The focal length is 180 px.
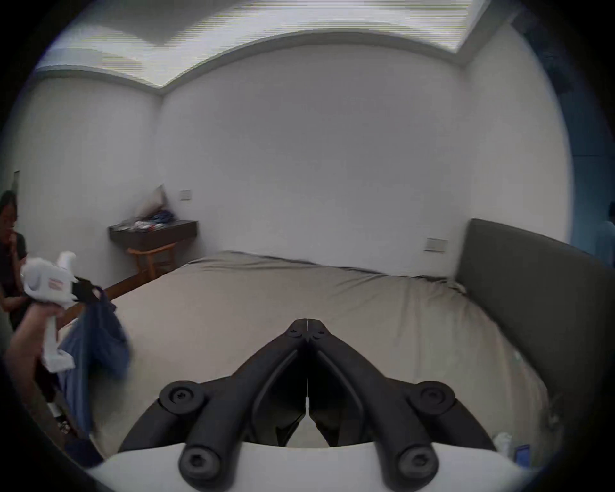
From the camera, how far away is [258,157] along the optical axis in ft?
4.256

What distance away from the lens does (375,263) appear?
1.234 m

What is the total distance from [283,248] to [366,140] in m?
1.006

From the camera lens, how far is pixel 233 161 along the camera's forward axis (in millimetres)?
1373

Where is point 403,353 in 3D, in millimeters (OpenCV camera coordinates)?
(346, 386, 525)

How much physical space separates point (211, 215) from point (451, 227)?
2.008 m

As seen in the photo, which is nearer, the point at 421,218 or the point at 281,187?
the point at 421,218

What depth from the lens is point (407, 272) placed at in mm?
1172

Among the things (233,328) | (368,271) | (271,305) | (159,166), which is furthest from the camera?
(159,166)

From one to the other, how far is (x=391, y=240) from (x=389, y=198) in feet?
0.946

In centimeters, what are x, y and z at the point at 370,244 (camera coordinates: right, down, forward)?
(43.6, -1.4, 121.2)

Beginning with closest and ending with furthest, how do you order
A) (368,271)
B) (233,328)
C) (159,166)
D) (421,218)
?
(233,328) → (421,218) → (368,271) → (159,166)

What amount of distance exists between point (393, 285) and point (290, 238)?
816 millimetres

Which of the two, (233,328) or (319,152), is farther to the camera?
(319,152)

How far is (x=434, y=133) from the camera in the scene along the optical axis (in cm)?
86.7

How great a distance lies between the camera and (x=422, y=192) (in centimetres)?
101.3

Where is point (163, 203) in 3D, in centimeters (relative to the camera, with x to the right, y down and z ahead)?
(-154.7, -46.6, 152.5)

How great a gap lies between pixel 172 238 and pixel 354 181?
1.450 m

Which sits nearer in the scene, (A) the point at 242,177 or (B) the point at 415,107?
(B) the point at 415,107

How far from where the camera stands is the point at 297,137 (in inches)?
46.17

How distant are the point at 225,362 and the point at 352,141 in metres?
1.352

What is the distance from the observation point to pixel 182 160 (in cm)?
156.0

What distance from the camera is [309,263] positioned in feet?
4.539
